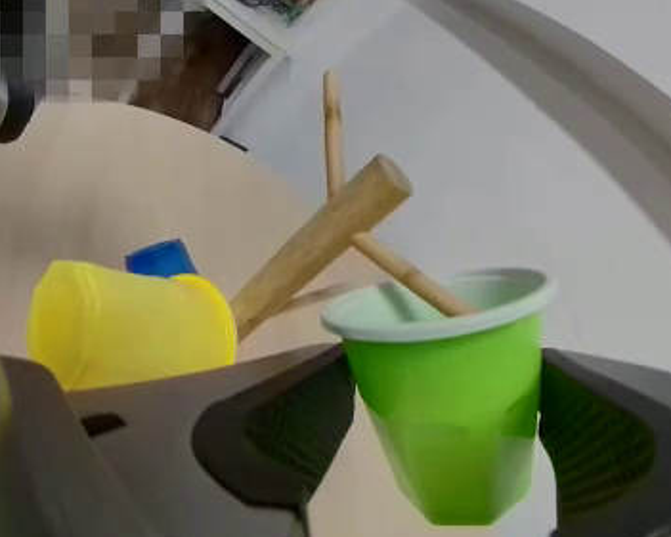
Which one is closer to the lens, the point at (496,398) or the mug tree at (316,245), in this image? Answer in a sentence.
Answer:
It's the point at (496,398).
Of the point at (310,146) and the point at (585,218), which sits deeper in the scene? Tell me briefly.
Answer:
Looks like the point at (310,146).
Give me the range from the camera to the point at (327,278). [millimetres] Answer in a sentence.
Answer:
I'd say 598 mm.
